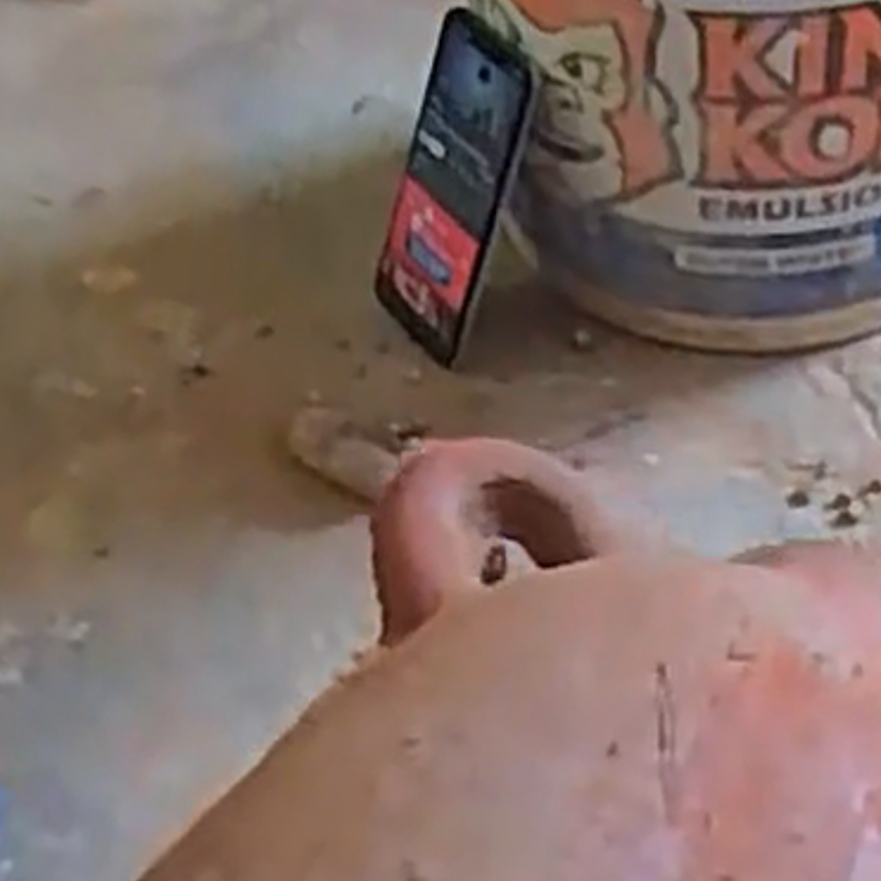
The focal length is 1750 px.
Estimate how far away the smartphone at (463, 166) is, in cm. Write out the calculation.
Opposite edges: (497, 30), (413, 342)
True size parallel to the image plane ≈ 15.7 cm
Size in pixels = sqrt((497 - 413)^2 + (342 - 30)^2) = 323 px
Distance = focal length * true size / size in pixels = 1750 * 15.7 / 323 = 85.1 cm
